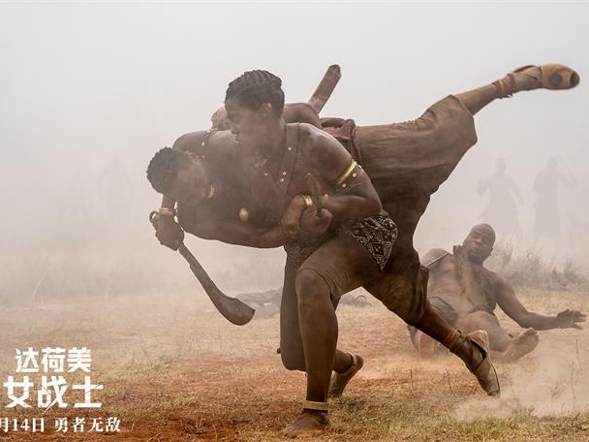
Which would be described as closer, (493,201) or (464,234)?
(493,201)

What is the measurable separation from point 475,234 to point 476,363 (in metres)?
2.48

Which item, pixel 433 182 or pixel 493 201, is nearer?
pixel 433 182

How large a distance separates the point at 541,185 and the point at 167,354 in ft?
44.5

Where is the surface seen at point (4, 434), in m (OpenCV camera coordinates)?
(-1.46, 1.07, 4.28)

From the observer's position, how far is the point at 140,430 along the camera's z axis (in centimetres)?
426

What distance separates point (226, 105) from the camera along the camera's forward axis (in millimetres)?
4022

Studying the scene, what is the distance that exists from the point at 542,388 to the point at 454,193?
44.7 metres

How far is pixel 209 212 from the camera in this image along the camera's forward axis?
4141mm

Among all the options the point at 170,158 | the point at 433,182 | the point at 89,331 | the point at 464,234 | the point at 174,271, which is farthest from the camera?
the point at 464,234

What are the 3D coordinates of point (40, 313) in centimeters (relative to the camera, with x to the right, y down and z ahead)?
(-326, 119, 1093)

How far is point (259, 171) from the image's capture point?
13.3ft

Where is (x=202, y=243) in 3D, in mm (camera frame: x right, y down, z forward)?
(-2271, 565, 21089)

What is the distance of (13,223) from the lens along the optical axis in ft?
75.5

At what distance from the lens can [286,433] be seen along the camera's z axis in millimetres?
3851

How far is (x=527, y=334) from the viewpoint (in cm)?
567

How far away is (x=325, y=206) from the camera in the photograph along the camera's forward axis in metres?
3.91

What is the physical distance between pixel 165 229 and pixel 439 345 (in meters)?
3.09

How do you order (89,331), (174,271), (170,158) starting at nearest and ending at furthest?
(170,158) < (89,331) < (174,271)

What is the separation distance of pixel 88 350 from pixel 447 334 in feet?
12.8

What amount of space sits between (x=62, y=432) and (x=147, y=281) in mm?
10493

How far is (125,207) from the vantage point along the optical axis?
2271 cm

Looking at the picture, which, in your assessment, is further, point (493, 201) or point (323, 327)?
point (493, 201)
